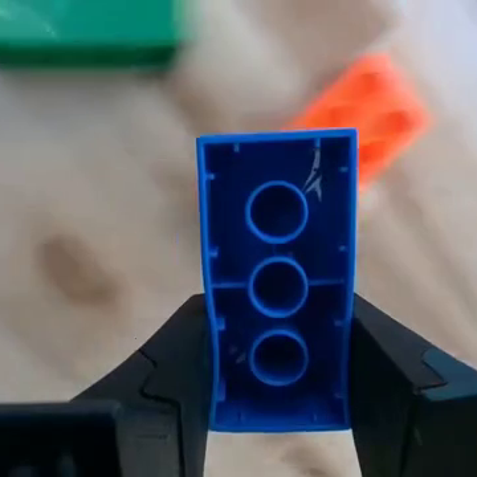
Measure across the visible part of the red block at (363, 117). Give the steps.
True size: about 3.6 cm
Endpoints: (329, 85), (400, 153)
Apparent size = sqrt((400 - 329)^2 + (153 - 85)^2) = 98 px
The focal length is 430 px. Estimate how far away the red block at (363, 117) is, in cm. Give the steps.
Depth = focal length * true size / apparent size = 430 * 3.6 / 98 = 15.8 cm
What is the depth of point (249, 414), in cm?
9.1
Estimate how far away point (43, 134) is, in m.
0.15
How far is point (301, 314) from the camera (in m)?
0.09
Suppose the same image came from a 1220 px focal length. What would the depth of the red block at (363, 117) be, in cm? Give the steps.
Depth = focal length * true size / apparent size = 1220 * 3.6 / 98 = 44.8 cm
